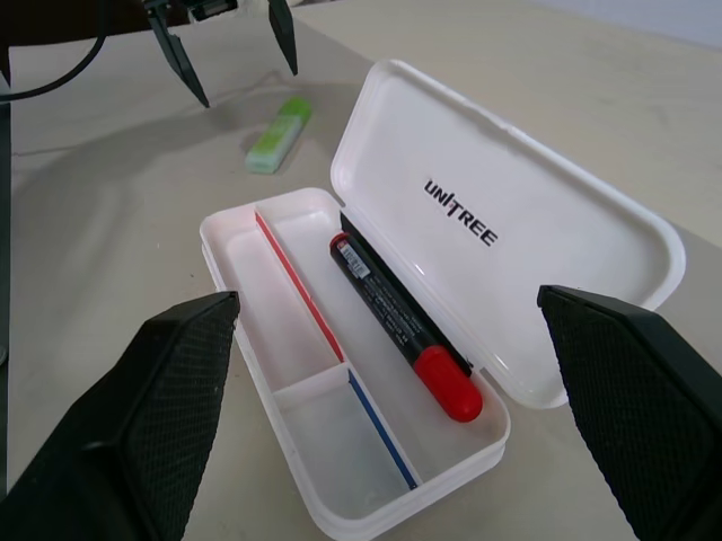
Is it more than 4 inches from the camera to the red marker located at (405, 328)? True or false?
true

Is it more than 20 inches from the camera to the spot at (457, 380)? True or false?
false

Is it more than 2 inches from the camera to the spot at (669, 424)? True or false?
true

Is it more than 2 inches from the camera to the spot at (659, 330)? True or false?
true

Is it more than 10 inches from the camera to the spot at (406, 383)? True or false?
false

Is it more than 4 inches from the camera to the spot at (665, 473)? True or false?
false

